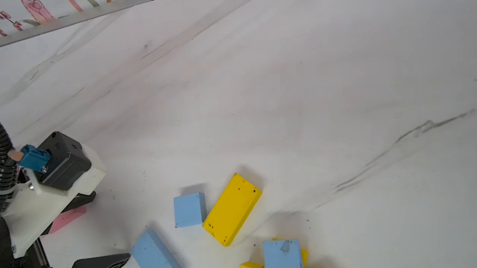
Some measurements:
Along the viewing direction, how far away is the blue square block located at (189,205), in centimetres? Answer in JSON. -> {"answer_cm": 26.5}
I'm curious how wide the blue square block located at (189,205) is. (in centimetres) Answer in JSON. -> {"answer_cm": 3.4}
